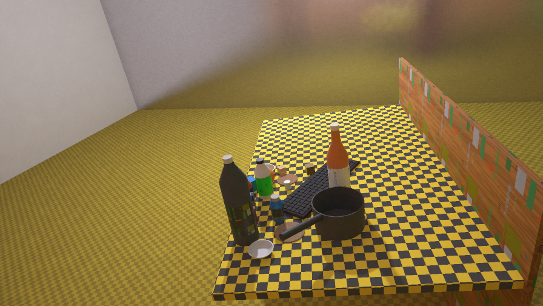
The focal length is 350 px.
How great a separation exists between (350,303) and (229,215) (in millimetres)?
869

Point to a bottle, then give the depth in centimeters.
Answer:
(263,180), 134.4 centimeters

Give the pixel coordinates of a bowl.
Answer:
[260, 249]

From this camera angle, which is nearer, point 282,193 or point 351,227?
point 351,227

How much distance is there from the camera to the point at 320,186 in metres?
1.375

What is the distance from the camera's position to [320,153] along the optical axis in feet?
5.445

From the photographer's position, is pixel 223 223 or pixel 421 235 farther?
pixel 223 223

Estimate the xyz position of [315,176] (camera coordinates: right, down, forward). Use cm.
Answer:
(18.1, 9.9, 144.6)

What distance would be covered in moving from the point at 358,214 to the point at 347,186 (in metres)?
0.179

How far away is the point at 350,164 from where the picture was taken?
1484mm

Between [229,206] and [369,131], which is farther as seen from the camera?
[369,131]

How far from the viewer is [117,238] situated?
237.4 cm

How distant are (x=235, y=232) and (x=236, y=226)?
1.13 inches

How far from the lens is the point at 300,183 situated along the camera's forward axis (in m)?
1.451

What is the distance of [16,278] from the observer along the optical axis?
7.135 feet

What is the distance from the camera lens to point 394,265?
3.228 feet

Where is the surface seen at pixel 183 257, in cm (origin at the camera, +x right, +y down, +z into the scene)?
(-52.5, 62.4, 210.1)

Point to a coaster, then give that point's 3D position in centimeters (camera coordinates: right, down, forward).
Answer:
[287,177], at (6.9, 10.5, 149.9)

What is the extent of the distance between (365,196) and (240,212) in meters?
0.487

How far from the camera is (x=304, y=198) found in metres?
1.318
